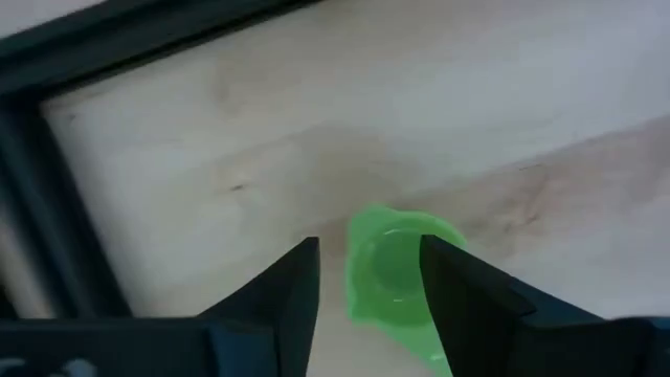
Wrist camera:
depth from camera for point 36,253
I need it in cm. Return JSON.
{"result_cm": 16.1}
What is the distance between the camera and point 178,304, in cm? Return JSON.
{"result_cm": 17.0}
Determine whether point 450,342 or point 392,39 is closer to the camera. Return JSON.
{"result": "point 450,342"}
